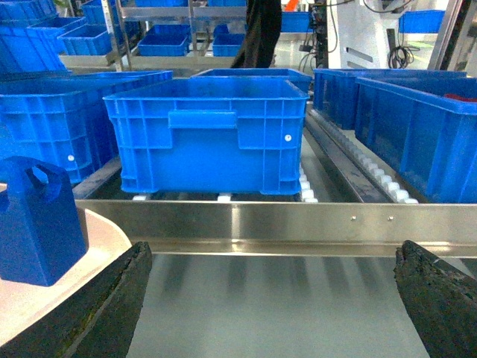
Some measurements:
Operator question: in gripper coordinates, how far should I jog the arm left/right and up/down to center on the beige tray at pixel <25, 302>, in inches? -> 6.7 inches to the left, 4.4 inches down
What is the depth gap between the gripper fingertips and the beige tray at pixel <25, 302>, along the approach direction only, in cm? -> 6.6 centimeters
